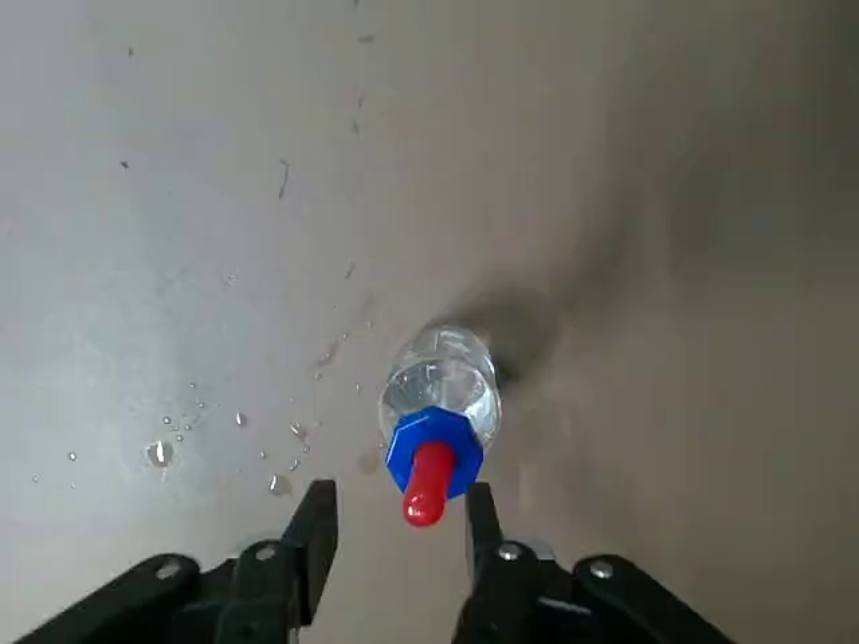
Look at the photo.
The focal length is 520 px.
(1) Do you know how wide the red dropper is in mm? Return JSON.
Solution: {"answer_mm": 13}
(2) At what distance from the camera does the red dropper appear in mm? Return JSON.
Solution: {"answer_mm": 177}
